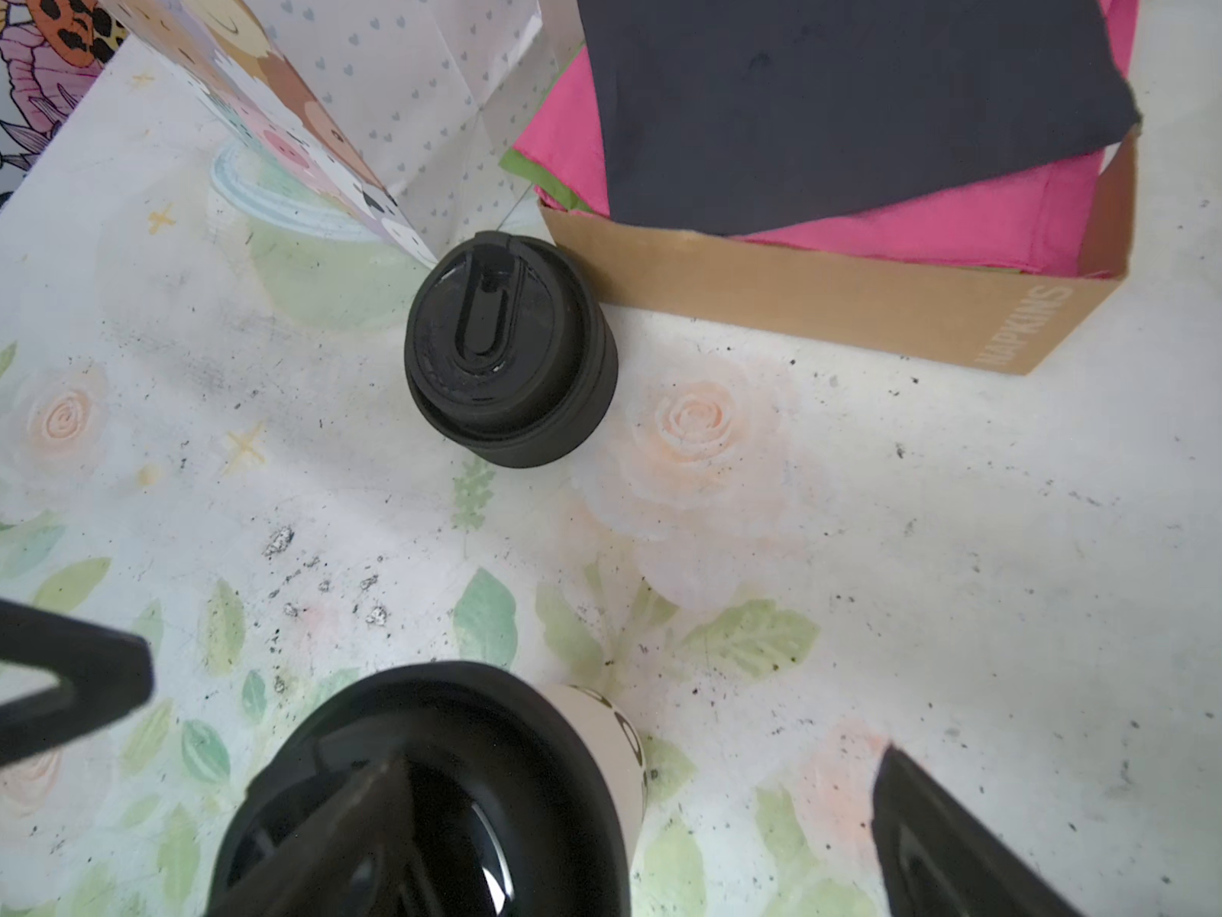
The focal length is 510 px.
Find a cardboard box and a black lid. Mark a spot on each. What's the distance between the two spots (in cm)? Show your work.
Cardboard box: at (974, 316), depth ~ 18.5 cm
Black lid: at (511, 345), depth ~ 20.2 cm
Difference in the image plane ~ 17.2 cm
Depth difference = 20.2 - 18.5 = 1.7 cm
Distance = sqrt(difference in the image plane**2 + depth difference**2) = sqrt(17.2**2 + 1.7**2) = 17.3 cm
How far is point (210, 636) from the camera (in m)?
0.252
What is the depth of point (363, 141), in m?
0.201
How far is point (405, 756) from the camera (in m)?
0.097
